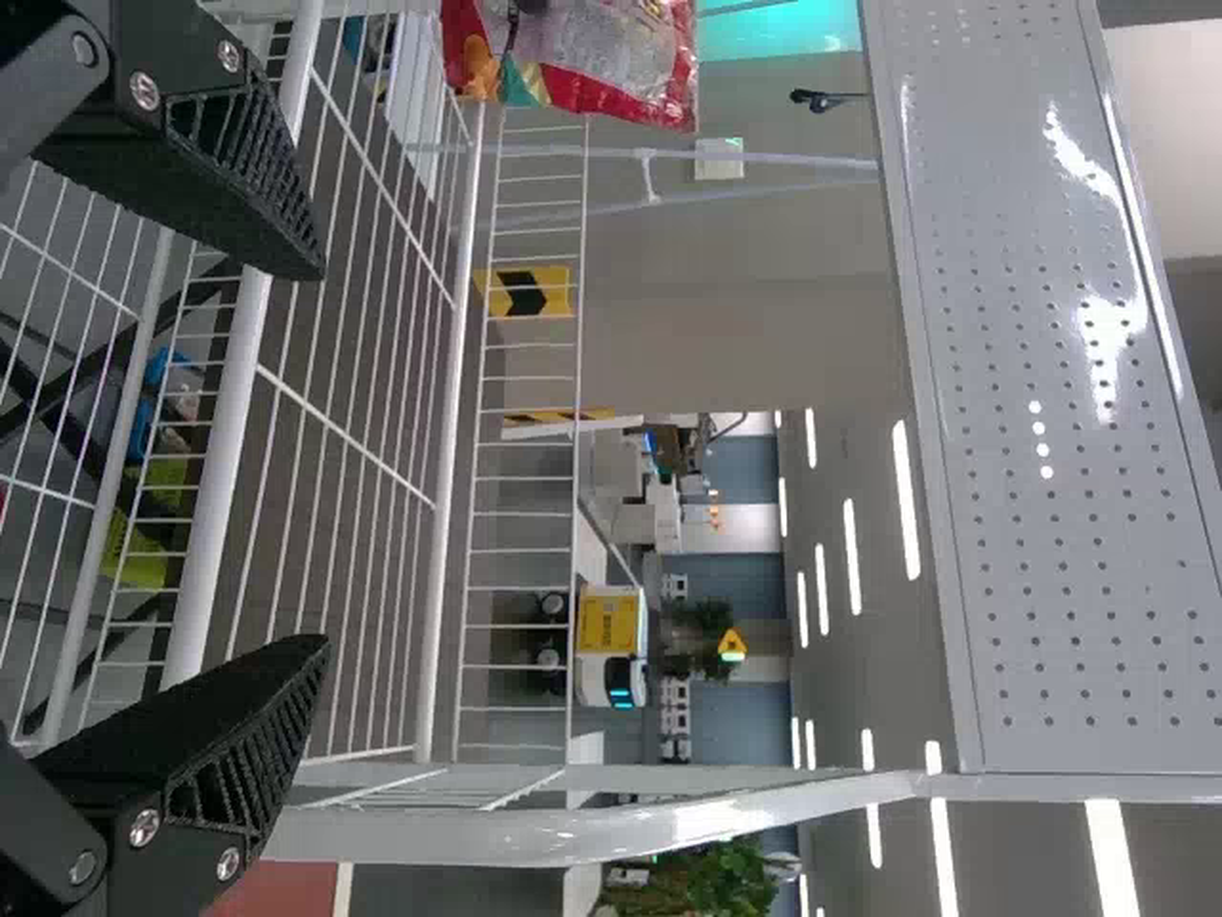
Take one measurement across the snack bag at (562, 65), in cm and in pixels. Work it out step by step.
True size ≈ 20.6 cm
Edges: (445, 65), (695, 65)
Apparent size = 695 - 445 = 250 px
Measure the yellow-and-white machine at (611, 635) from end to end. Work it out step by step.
True size ≈ 74.9 cm
Edges: (611, 587), (611, 707)
Apparent size = 707 - 587 = 120 px
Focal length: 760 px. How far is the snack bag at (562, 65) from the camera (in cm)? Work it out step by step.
Depth = focal length * true size / apparent size = 760 * 20.6 / 250 = 62.6 cm
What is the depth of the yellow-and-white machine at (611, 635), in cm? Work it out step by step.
Depth = focal length * true size / apparent size = 760 * 74.9 / 120 = 474.4 cm
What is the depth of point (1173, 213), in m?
1.653
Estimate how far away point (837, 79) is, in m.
1.885
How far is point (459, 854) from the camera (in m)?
0.235
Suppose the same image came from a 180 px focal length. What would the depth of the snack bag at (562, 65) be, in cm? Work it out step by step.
Depth = focal length * true size / apparent size = 180 * 20.6 / 250 = 14.8 cm
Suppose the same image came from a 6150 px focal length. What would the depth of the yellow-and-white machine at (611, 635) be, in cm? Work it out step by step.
Depth = focal length * true size / apparent size = 6150 * 74.9 / 120 = 3838.6 cm
